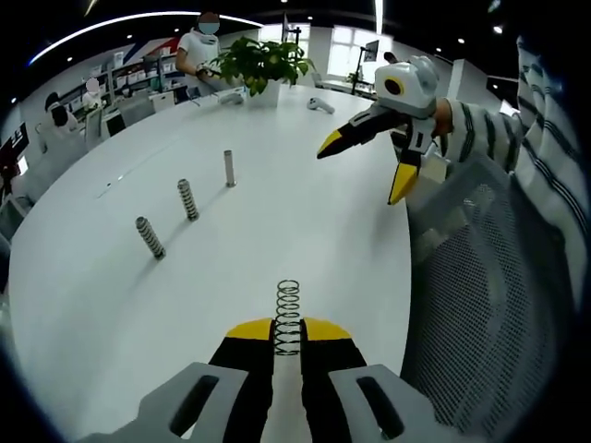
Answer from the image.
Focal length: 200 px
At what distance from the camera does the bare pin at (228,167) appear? 26.7 cm.
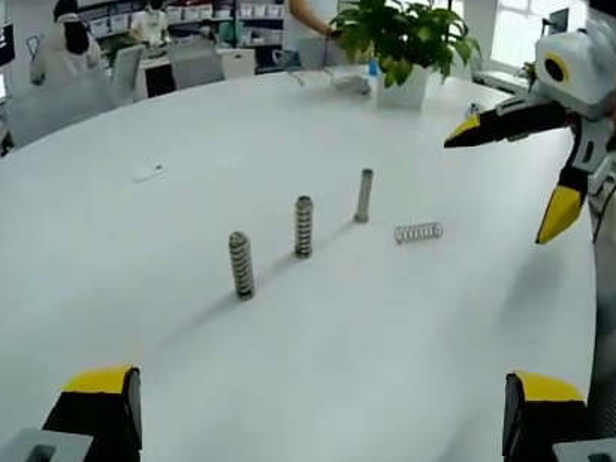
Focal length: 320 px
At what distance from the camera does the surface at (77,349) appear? 18.9 cm.
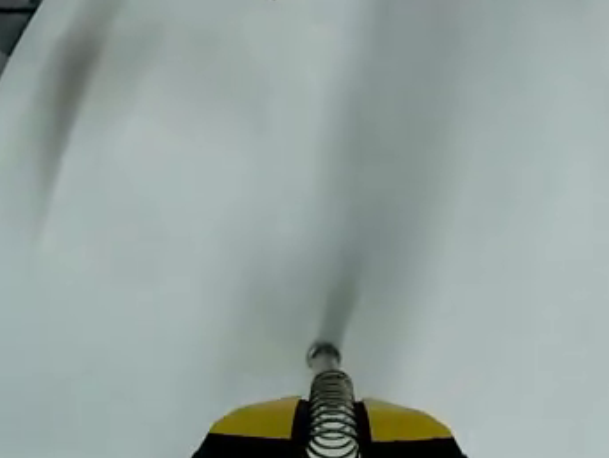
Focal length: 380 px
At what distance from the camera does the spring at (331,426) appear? 10.5 cm.
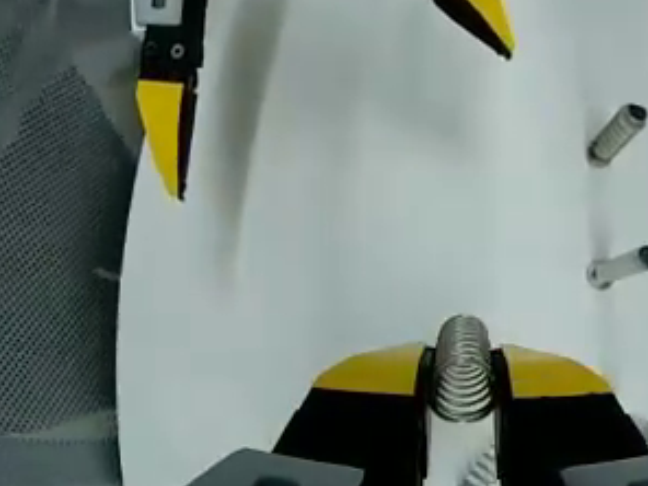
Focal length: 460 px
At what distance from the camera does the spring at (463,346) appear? 11.7 cm.
